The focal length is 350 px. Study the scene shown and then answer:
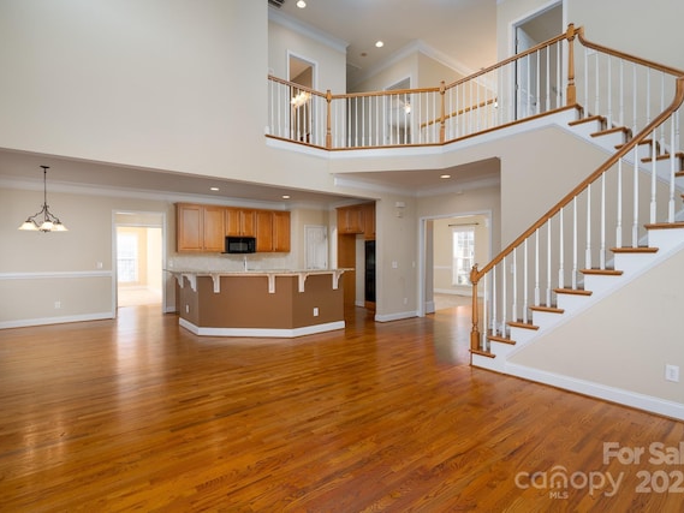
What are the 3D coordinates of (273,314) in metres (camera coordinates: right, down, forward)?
(-1.07, 0.90, 5.41)

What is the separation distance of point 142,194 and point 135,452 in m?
6.18

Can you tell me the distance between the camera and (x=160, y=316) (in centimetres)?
719

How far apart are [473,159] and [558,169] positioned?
1.20 meters

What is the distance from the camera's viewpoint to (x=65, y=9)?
3676mm

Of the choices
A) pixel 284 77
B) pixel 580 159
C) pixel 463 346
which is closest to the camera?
pixel 580 159

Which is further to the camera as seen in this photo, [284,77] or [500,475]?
[284,77]

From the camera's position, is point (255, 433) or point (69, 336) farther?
point (69, 336)

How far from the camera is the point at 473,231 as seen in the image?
429 inches

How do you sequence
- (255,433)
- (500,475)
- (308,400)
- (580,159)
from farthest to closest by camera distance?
(580,159), (308,400), (255,433), (500,475)

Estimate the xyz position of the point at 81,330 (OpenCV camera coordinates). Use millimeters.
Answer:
(-4377, 1251, 5809)

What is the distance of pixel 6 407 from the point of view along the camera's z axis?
296 cm

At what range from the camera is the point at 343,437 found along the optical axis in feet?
8.11

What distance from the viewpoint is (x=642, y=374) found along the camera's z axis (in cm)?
287

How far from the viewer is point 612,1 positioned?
15.1 ft

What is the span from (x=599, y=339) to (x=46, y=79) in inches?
236

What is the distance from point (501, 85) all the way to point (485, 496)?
5.69 metres

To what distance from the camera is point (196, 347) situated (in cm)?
483

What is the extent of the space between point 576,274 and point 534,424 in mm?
1743

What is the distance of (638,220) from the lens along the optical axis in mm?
3654

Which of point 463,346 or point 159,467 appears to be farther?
point 463,346

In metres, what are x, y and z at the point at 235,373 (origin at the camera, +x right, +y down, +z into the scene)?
(-1.18, 1.29, 3.83)

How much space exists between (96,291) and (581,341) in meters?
7.92
